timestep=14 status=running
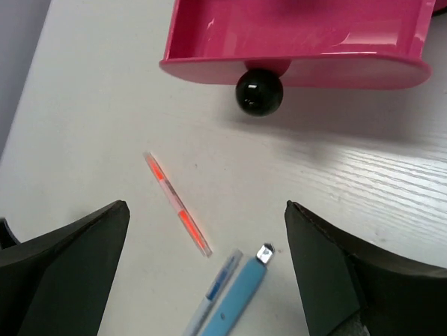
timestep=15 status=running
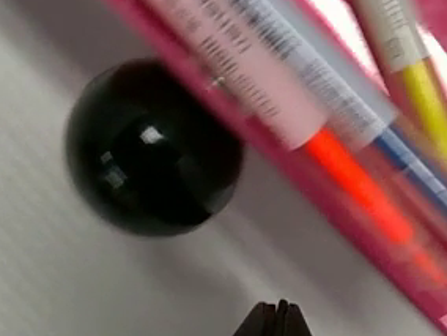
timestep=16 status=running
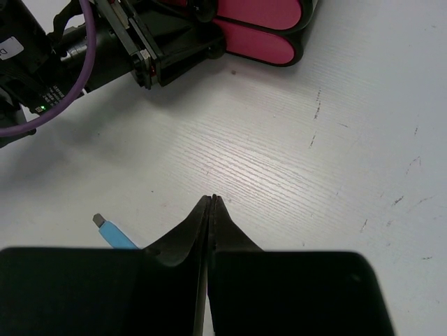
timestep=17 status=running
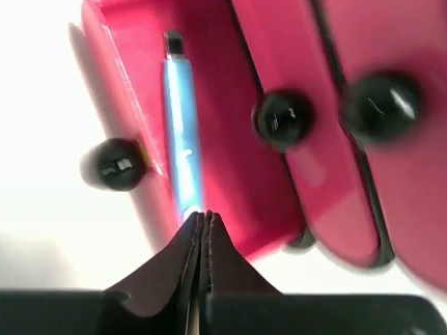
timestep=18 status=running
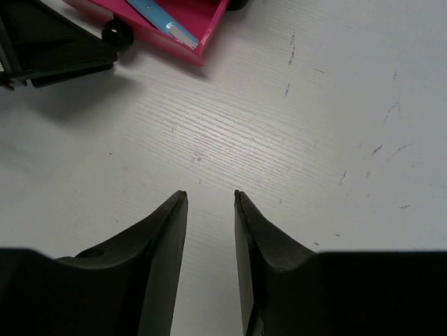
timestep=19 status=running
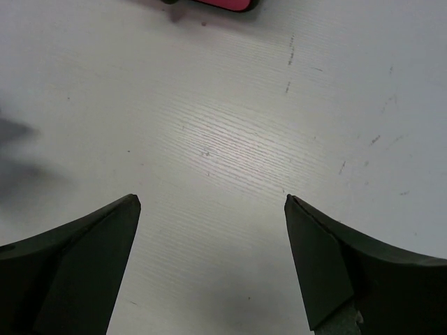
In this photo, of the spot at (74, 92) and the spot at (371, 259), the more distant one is the spot at (74, 92).
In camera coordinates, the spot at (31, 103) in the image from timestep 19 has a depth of 0.339 meters.
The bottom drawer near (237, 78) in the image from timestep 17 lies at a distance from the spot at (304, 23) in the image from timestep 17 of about 0.088 meters.
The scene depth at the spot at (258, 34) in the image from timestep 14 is 0.219 meters.
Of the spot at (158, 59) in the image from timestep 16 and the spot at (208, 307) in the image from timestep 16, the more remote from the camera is the spot at (158, 59) in the image from timestep 16.
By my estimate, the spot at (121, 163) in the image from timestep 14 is 0.396 meters from the camera.
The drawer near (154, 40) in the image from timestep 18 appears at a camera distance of 0.295 meters.
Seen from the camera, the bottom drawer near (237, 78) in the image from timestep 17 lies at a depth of 0.261 meters.
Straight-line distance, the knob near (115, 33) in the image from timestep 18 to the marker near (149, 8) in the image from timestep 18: 0.048 meters.
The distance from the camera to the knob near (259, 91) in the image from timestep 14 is 0.182 meters.
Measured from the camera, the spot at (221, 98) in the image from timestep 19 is 0.309 meters away.
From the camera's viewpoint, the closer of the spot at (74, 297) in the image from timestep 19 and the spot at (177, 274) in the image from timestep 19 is the spot at (74, 297) in the image from timestep 19.
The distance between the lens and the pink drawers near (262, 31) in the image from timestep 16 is 0.274 meters.
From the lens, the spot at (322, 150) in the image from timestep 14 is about 0.243 meters away.
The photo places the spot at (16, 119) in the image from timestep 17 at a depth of 0.228 meters.
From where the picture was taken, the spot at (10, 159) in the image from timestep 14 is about 0.633 meters away.
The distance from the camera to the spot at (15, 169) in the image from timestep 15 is 0.190 meters.
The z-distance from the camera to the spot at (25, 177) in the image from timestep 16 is 0.350 meters.
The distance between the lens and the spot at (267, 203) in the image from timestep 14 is 0.261 meters.
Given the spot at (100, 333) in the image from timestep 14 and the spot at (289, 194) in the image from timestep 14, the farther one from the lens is the spot at (100, 333) in the image from timestep 14.
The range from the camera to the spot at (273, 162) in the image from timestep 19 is 0.291 meters.
